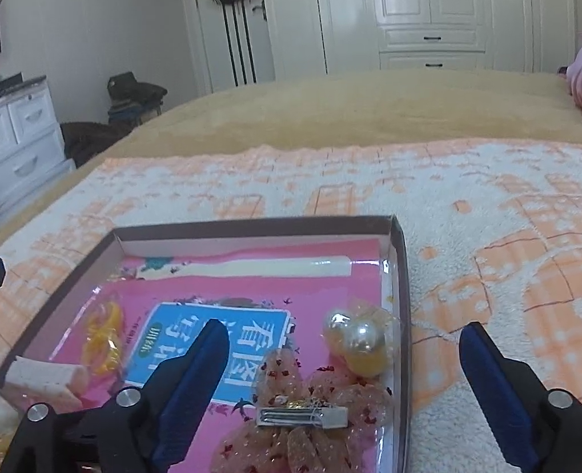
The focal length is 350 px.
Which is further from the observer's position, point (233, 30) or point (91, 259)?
point (233, 30)

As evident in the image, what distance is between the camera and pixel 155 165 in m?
0.654

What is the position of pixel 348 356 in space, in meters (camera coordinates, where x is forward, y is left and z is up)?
(0.187, -0.031, -0.067)

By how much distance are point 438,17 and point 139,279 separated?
2534 millimetres

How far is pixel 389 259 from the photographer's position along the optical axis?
0.911 feet

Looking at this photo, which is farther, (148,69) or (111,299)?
(148,69)

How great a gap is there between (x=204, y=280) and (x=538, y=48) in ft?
9.081

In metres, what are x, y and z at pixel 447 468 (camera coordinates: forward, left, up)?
(0.135, -0.074, -0.118)

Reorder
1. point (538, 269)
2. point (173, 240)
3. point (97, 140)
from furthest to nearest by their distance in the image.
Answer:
point (97, 140) > point (173, 240) > point (538, 269)

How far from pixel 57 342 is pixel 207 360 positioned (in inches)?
10.34

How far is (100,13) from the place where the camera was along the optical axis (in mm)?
1828

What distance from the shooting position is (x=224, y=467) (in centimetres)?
15.1

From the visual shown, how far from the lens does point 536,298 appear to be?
0.207 metres

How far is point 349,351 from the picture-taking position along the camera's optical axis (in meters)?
0.186

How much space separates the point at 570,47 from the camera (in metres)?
1.698

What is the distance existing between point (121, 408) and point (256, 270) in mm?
239

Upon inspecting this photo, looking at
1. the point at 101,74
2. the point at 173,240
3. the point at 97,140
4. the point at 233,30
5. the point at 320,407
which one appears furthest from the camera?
the point at 233,30

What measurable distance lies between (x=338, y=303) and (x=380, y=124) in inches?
19.61

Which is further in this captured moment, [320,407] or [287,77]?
[287,77]

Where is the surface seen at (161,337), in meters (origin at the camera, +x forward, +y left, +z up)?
(0.254, 0.103, -0.078)

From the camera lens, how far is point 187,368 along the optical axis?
8.8cm

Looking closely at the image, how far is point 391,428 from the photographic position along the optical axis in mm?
156

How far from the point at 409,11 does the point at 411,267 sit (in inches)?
96.51
